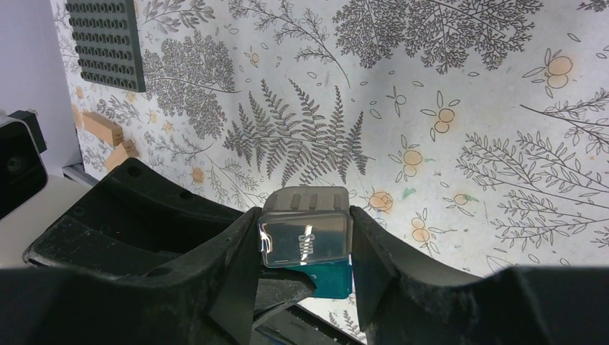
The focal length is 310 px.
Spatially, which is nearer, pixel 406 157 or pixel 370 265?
pixel 370 265

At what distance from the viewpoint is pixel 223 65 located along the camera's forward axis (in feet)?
0.949

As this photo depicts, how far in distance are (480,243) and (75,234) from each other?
23.9 centimetres

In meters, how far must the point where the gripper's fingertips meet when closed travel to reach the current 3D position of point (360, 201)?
0.116

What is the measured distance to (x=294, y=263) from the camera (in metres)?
0.132

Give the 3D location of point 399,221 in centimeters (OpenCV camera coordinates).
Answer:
(7.2, 3.6, 24.3)

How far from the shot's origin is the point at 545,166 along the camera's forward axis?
0.594 ft

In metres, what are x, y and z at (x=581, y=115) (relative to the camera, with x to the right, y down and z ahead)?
(0.148, -0.033, 0.166)

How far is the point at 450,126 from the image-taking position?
0.664ft

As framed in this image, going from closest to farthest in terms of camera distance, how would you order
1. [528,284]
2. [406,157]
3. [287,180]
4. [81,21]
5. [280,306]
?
[528,284] < [280,306] < [406,157] < [287,180] < [81,21]

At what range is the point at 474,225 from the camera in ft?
0.699

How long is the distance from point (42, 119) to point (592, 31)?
70.4cm

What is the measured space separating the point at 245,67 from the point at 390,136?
14.4 cm

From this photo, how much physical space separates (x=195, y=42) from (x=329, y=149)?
0.563ft

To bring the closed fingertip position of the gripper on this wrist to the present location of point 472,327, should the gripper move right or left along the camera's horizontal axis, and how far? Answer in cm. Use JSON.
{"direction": "right", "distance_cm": 2.4}

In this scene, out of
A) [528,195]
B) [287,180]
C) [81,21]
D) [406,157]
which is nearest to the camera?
[528,195]

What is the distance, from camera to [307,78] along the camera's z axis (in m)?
0.248

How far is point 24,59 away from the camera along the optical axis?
0.481 m

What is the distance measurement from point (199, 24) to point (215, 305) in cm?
28.9

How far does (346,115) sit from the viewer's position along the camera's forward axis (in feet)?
0.784

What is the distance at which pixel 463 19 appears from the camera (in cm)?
18.0

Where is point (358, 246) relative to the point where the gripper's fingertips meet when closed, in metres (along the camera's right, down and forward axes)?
(0.020, 0.009, -0.031)

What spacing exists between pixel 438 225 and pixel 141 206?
0.198m

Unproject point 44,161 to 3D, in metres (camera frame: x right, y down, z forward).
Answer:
(-0.476, -0.027, 0.557)

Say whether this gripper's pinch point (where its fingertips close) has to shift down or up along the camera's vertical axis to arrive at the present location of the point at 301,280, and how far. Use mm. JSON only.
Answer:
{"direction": "down", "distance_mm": 30}

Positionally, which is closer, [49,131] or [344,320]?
[344,320]

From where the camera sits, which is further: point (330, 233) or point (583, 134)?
point (583, 134)
